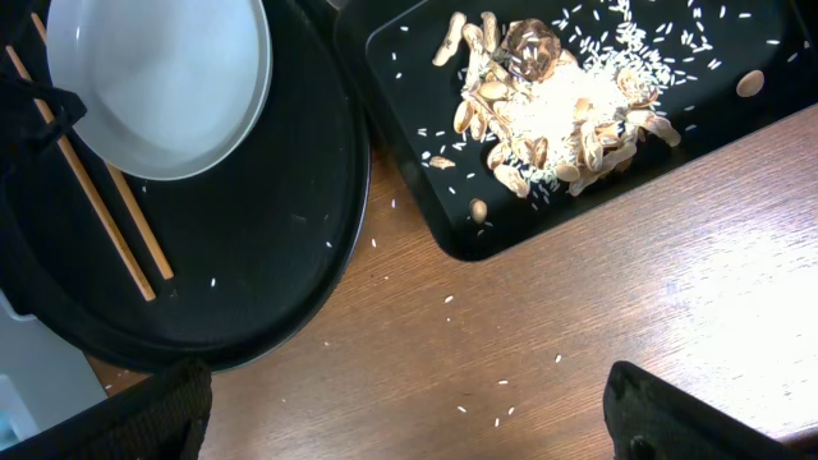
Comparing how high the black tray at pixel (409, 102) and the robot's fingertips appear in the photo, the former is higher.
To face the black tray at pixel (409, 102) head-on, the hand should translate 0.1 centimeters to the right and 2.9 centimeters up.
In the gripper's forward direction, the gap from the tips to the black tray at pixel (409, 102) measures 23.9 centimeters.
